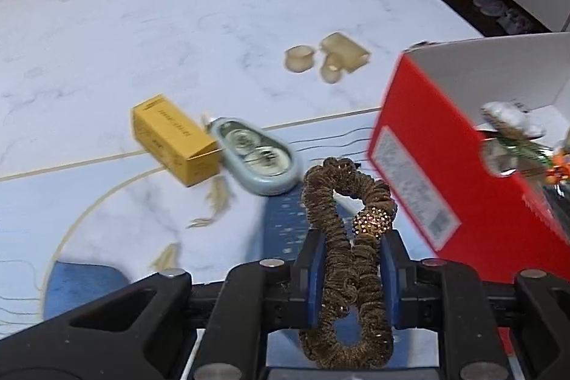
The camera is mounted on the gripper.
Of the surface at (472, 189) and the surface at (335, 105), the surface at (472, 189) is higher.
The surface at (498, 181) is 3.9 in above the table.
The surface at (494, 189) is 3.7 in above the table.
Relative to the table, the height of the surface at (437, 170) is 2.5 in.
